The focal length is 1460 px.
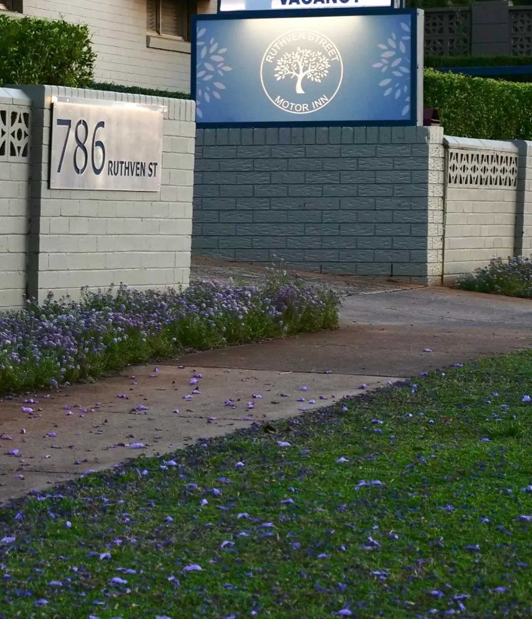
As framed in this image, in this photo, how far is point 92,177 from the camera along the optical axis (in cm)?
1083

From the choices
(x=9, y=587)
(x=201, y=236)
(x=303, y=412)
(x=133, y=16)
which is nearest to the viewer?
(x=9, y=587)

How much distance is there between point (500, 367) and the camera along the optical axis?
31.2 feet

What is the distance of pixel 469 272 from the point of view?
16276mm

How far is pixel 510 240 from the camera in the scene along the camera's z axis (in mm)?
17195

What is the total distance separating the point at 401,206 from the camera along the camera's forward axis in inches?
616

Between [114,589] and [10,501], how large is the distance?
131 cm

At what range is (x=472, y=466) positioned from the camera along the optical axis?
21.2 feet

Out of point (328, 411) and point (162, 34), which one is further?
point (162, 34)

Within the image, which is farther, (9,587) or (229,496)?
(229,496)

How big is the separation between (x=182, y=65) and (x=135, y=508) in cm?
1625

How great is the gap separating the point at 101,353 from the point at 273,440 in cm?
235

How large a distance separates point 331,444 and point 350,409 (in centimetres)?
93

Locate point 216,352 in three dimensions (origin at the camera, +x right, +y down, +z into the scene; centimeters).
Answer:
(-35, 30, 1035)

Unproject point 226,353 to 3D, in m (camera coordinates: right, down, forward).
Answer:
(-0.28, 0.31, 10.26)

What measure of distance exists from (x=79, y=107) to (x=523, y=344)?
3.75 metres

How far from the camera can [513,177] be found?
17179 millimetres

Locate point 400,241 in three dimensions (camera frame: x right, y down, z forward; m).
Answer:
(1.45, -0.73, 15.65)

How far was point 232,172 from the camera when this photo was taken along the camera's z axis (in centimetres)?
1642

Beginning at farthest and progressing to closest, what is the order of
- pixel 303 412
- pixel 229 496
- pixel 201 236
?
pixel 201 236 → pixel 303 412 → pixel 229 496

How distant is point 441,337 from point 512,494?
17.6 feet

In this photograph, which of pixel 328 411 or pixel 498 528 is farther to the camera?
pixel 328 411

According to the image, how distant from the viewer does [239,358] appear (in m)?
10.0
